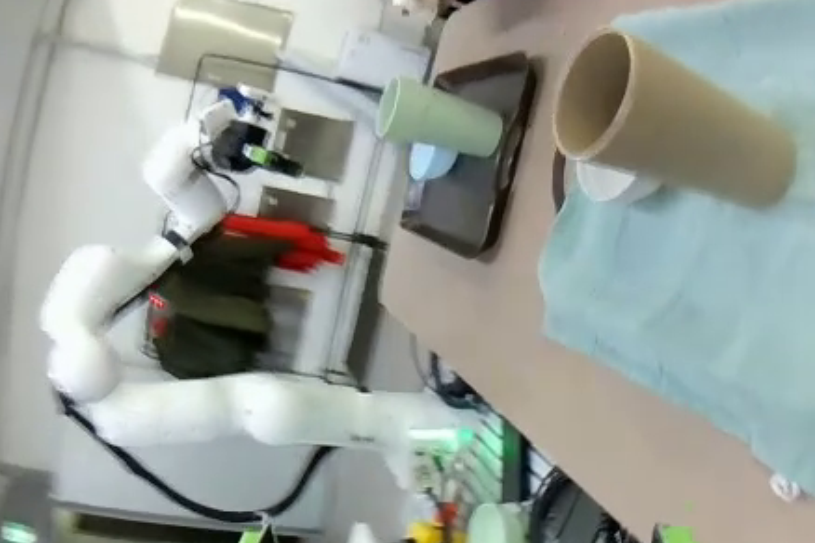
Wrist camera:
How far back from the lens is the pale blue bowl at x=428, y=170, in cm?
100 centimeters.
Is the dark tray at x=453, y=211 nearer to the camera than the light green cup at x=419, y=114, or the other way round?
The light green cup sits closer.
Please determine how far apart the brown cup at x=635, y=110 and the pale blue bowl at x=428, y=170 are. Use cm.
The distance is about 68 centimeters.
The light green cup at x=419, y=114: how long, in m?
0.17 meters end to end.
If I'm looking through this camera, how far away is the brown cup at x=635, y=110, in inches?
About 14 inches from the camera.
